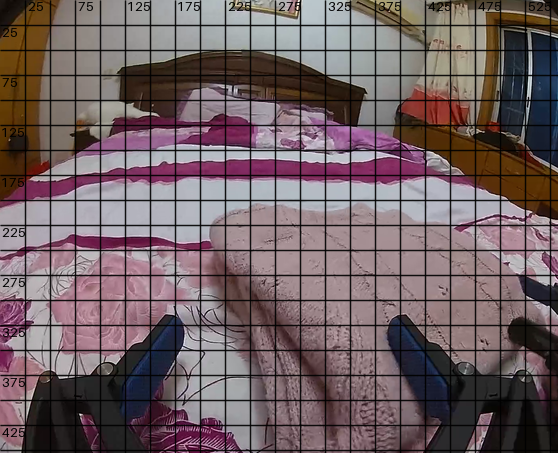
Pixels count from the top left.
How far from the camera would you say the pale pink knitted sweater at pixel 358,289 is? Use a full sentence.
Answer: Seen from the camera, the pale pink knitted sweater at pixel 358,289 lies at a depth of 0.119 meters.
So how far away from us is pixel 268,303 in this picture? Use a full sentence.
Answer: Pixel 268,303 sits 0.107 meters from the camera.
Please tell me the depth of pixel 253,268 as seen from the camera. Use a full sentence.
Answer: The photo places pixel 253,268 at a depth of 0.125 meters.
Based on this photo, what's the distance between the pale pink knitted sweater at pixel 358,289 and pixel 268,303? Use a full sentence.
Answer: Taking depth into account, the pale pink knitted sweater at pixel 358,289 and pixel 268,303 are 0.047 meters apart.
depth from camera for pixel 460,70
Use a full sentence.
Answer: From the lens, pixel 460,70 is about 1.520 meters away.
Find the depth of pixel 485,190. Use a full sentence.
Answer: The estimated depth of pixel 485,190 from the camera is 0.622 meters.
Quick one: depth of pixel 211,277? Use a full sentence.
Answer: Pixel 211,277 appears at a camera distance of 0.178 meters.
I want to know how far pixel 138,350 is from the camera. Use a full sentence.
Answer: The distance between the camera and pixel 138,350 comes out to 0.073 meters.
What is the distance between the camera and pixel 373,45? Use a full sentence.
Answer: The camera is separated from pixel 373,45 by 1.762 meters.
